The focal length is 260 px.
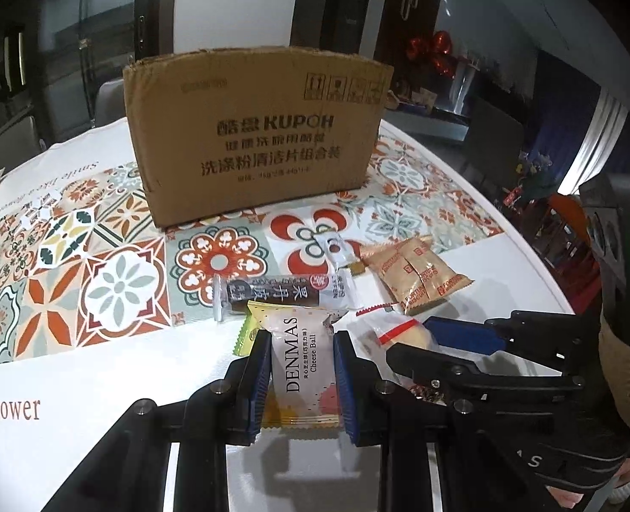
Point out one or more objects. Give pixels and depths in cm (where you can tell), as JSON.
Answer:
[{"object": "small white sachet", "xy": [332, 248], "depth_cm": 22.1}, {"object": "patterned tile cloth", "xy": [91, 272], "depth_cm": 17.4}, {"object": "dark bar-shaped snack", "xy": [284, 291], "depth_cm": 17.7}, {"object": "brown KUPOH cardboard box", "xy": [259, 131], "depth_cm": 19.4}, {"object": "green packet", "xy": [247, 331]}]

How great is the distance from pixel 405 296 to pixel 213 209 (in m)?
0.18

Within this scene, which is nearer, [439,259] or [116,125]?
[439,259]

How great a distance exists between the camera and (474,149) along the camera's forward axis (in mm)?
1272

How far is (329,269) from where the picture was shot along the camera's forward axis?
8.57 inches

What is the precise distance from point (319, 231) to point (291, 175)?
0.199ft

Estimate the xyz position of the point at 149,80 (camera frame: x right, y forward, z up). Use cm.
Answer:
(-10.7, 11.9, 11.9)

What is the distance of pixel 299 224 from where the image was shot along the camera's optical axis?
0.820ft

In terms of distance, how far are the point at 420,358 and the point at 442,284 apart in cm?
7.4

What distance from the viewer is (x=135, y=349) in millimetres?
143

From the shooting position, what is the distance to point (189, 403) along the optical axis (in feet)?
0.21

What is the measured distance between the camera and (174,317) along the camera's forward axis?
16.6 cm

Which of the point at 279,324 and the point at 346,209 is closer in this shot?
the point at 279,324

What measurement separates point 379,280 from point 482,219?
0.23 meters

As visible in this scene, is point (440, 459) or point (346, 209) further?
point (346, 209)

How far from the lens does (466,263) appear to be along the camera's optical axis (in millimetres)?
253

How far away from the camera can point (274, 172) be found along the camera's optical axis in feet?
0.76

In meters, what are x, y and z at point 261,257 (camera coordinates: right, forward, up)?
(-0.045, 0.215, -0.001)
